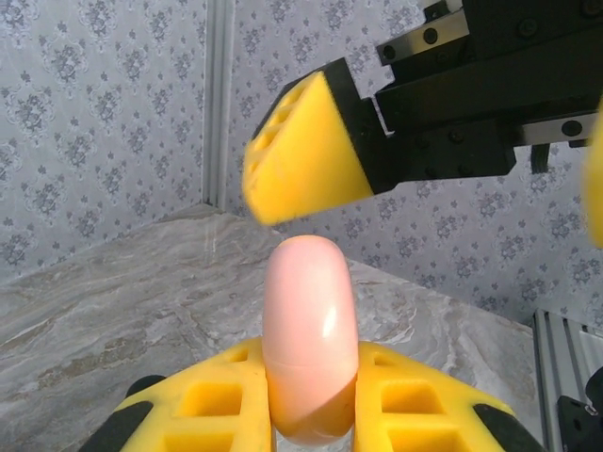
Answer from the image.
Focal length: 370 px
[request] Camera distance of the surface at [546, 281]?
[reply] 64 centimeters.
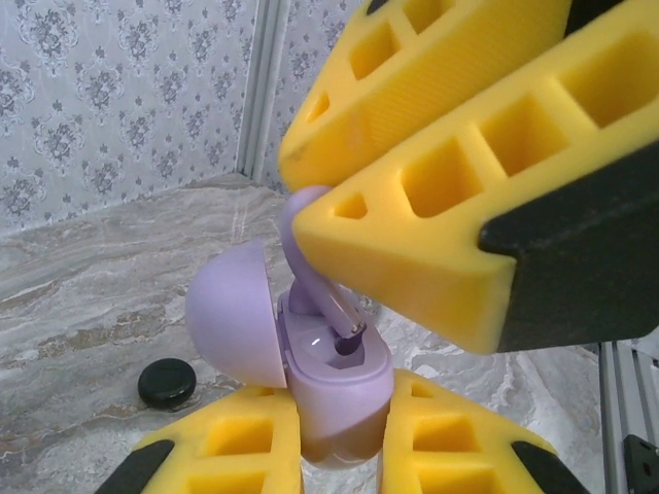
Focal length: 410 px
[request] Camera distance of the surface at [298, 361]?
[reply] 8 centimeters.
